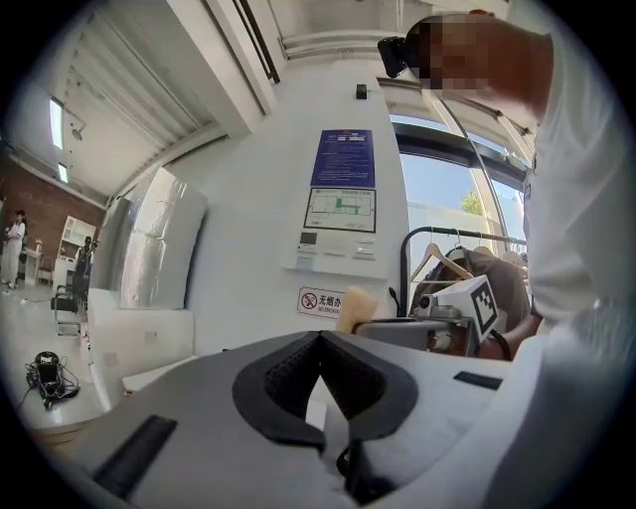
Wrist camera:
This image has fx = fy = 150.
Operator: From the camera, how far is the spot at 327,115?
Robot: Around 83.6 cm.
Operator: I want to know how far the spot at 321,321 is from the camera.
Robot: Around 57.1 cm.
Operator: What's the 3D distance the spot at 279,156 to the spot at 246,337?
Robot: Around 101.5 cm.
